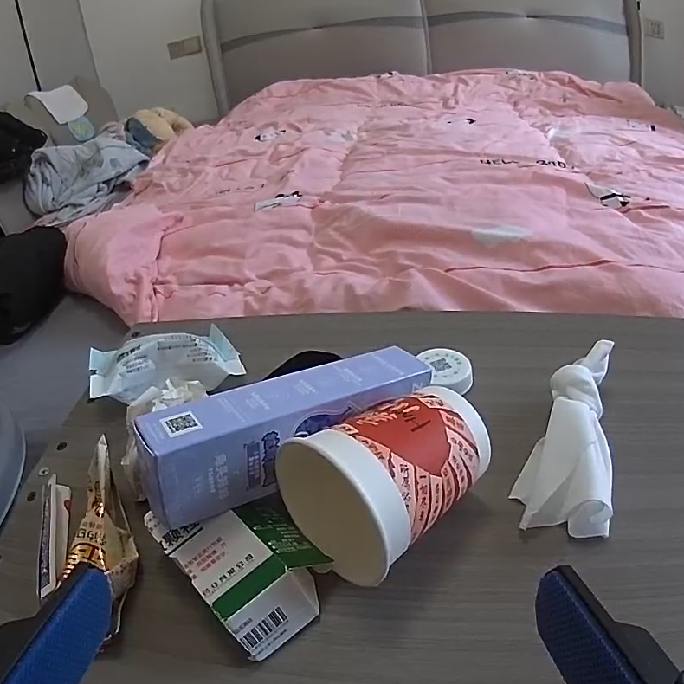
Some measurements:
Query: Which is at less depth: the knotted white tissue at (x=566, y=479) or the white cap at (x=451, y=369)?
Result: the knotted white tissue
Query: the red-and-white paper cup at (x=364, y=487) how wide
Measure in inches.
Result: 2.2 inches
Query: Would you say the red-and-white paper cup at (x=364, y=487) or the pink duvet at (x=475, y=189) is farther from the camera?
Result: the pink duvet
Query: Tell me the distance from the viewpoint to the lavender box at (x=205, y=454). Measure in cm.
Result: 21.7 centimetres
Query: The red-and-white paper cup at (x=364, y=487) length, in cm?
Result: 9.3 centimetres
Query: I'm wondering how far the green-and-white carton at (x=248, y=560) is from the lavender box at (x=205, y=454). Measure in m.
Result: 0.048 metres
